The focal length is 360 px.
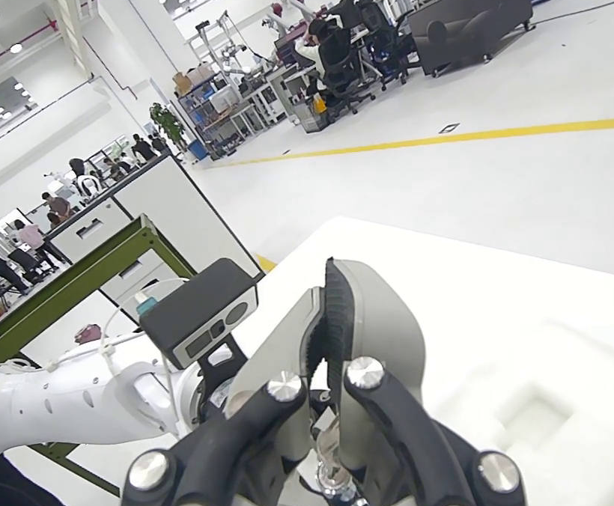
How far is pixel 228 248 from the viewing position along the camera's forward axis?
227.6 cm

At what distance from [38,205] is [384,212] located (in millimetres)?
6139

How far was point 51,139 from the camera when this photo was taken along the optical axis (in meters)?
6.14

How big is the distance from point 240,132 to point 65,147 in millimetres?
2808

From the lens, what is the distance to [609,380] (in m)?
0.24

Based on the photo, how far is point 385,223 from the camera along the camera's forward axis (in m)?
2.04

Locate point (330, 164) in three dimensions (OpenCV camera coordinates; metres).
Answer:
(0.208, -0.854, 3.618)

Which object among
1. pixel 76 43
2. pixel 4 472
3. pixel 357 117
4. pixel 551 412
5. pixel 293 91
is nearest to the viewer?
pixel 551 412

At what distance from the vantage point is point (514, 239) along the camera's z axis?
52.31 inches

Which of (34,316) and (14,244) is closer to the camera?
(34,316)

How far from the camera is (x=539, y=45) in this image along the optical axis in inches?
114.58

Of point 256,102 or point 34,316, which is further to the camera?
point 256,102

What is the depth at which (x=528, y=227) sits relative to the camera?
4.385ft

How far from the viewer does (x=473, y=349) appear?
1.166 ft

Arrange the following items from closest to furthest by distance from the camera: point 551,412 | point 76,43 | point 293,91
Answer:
1. point 551,412
2. point 293,91
3. point 76,43

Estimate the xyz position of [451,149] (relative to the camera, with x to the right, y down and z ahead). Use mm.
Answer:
(917, -665, 2296)

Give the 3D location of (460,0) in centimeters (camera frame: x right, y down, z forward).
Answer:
(137.6, -231.0, 327.2)

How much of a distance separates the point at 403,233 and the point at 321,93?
4871 millimetres

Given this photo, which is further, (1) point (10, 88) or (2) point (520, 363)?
(1) point (10, 88)

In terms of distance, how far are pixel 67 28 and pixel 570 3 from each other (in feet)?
23.07

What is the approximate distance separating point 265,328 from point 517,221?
123.9 centimetres

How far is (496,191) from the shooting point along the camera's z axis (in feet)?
5.40

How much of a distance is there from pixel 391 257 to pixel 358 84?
5.03 metres
